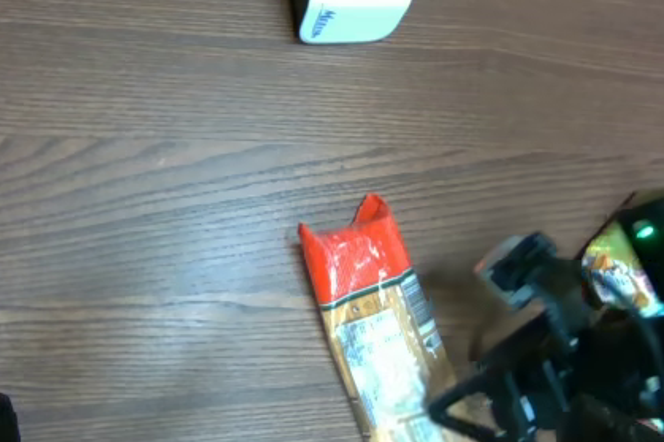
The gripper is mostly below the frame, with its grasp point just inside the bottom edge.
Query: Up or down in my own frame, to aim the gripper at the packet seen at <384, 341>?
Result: Down
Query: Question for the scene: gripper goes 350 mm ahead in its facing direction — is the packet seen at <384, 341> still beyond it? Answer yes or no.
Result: No
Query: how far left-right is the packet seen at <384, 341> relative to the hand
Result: Right: 81 mm
